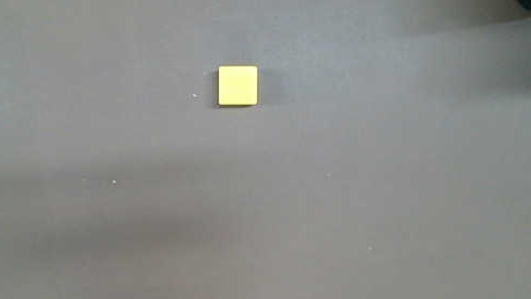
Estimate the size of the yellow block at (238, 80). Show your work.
Physical size ≈ 5.1 cm
Edges: (238, 66), (238, 105)
Apparent size = 105 - 66 = 39 px
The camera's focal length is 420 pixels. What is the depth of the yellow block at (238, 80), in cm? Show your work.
Depth = focal length * physical size / apparent size = 420 * 5.1 / 39 = 54.9 cm
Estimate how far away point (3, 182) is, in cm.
62.9
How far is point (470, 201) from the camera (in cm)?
60.3
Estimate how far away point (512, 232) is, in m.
0.61
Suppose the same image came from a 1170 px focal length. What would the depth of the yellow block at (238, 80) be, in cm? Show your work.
Depth = focal length * physical size / apparent size = 1170 * 5.1 / 39 = 153.0 cm
